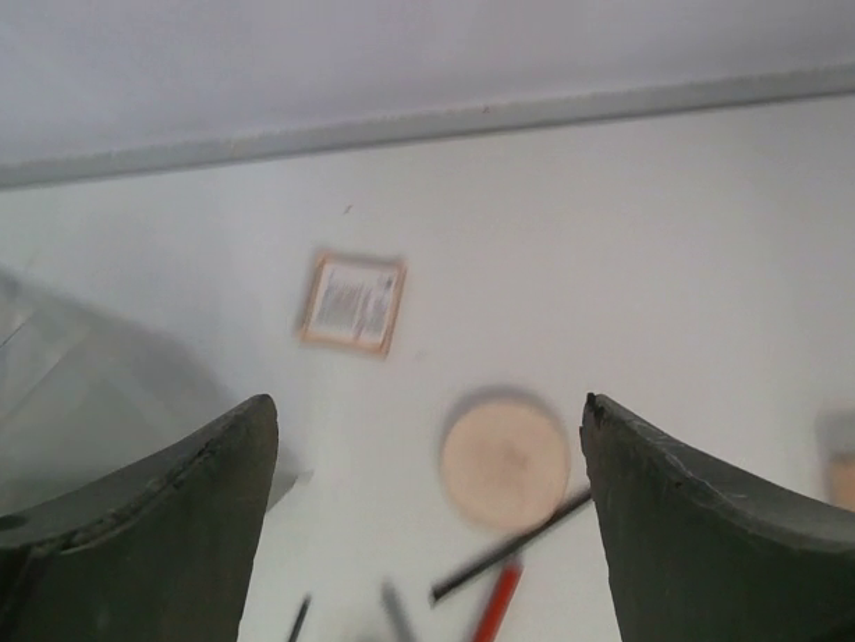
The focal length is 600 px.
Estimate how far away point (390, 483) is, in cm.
42.5
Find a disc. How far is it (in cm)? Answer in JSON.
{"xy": [507, 460], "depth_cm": 40.5}
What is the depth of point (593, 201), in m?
0.45
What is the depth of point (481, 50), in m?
0.42
